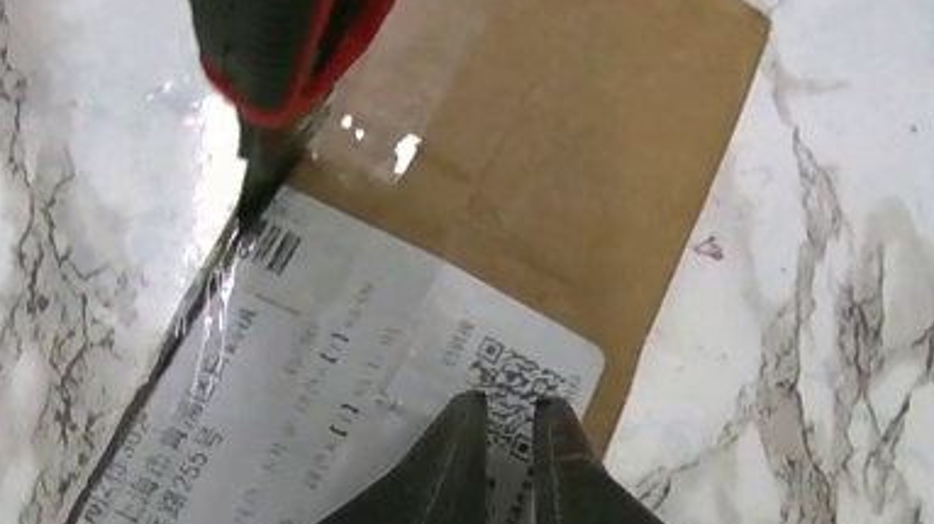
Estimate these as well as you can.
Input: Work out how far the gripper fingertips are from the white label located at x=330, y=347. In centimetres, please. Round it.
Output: 3 centimetres.
